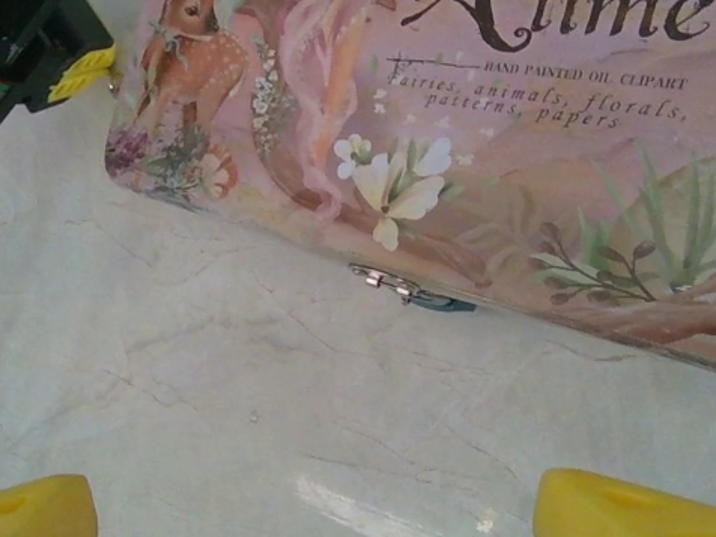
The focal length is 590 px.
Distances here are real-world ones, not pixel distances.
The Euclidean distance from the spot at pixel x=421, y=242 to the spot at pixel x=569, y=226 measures 3.7 centimeters.
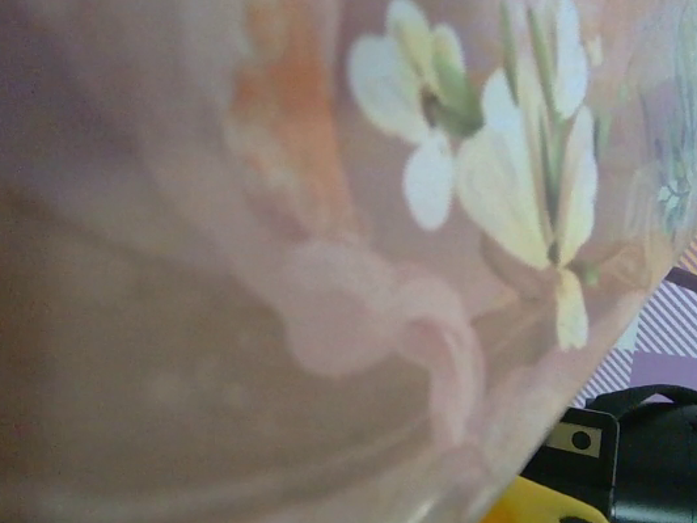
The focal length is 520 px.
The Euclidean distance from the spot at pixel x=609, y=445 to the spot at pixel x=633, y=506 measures 6.3 centimeters.
